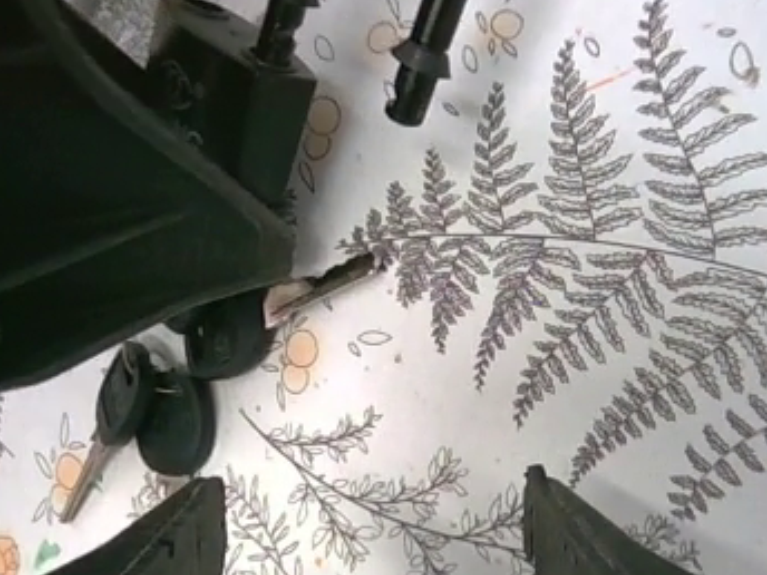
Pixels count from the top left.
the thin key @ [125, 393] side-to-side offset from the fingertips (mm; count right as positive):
-70
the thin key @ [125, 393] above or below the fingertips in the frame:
above
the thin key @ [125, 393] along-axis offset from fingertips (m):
0.07
